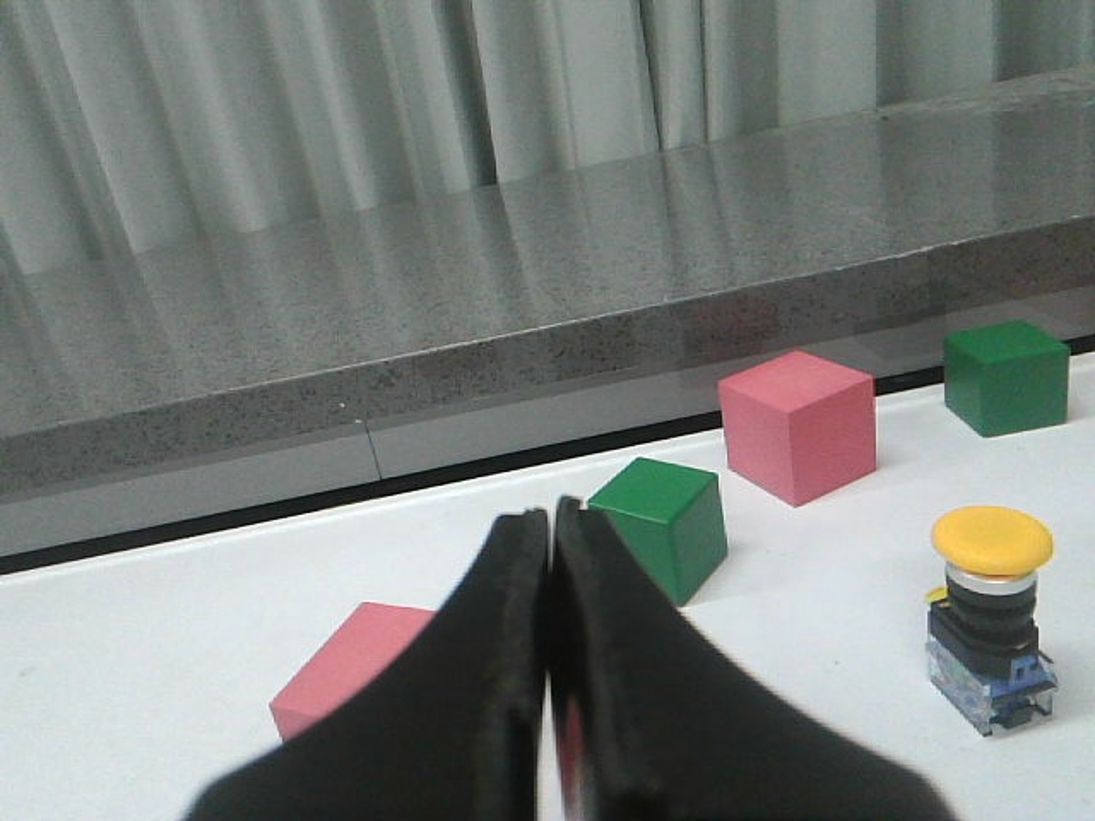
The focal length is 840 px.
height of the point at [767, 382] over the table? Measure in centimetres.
5.9

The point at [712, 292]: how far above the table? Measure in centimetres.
9.3

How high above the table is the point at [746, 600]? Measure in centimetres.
0.0

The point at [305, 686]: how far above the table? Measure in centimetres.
5.7

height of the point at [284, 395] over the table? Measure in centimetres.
8.3

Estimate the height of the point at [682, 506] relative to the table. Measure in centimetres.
4.7

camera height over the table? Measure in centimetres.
26.8

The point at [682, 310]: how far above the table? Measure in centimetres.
8.7

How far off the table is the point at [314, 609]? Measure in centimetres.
0.0

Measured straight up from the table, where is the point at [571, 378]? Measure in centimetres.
5.6

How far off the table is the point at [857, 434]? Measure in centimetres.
2.9

